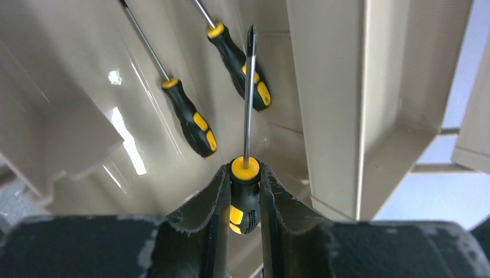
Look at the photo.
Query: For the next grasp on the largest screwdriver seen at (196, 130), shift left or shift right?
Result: left
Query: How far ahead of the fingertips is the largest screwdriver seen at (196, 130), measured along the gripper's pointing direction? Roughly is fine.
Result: ~0.08 m
